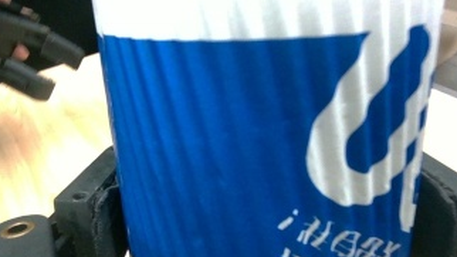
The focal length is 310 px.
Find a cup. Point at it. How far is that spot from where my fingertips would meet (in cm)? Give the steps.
Where the fingertips would meet: at (256, 154), depth ≈ 11.2 cm
Cup: at (251, 142), depth ≈ 4.7 cm
Forward = object depth - fingertip depth = 4.7 - 11.2 = -6.5 cm
Right of the fingertips ≈ -0.6 cm
Down from the fingertips ≈ -0.6 cm
Straight-line distance = sqrt(forward^2 + right^2 + down^2) = sqrt((-6.5)^2 + (-0.6)^2 + (-0.6)^2) = 6.6 cm
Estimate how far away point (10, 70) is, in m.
0.26
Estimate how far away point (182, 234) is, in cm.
5.6
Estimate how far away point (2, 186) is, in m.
0.32
